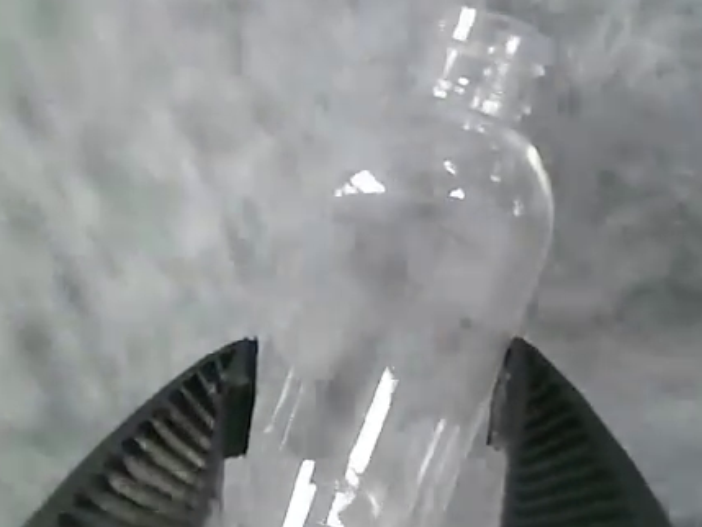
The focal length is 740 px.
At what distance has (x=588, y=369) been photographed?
16.8 cm

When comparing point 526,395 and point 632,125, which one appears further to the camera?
point 632,125

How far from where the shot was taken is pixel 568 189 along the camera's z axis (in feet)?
0.535

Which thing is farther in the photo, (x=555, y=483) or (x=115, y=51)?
(x=115, y=51)

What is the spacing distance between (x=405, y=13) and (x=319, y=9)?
0.020 m

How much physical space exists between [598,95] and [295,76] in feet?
0.226

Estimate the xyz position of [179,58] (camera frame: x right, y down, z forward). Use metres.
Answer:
(-0.042, -0.050, 0.180)

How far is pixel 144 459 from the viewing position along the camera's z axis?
10.2cm

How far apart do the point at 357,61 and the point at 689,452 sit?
0.117 meters

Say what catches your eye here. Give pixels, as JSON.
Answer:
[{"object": "clear bottle", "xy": [441, 225]}, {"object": "grey tabletop", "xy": [30, 102]}]

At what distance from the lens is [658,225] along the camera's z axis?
0.160 meters

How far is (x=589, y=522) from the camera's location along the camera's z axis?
90mm

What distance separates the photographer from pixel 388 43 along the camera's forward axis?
16.7 cm

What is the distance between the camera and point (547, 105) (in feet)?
0.530

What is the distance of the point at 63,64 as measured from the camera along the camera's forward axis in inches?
7.37

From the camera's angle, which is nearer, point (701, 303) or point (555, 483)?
point (555, 483)

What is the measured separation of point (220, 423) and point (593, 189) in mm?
98

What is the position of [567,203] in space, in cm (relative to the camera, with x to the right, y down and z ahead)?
(4.8, -1.3, 16.4)
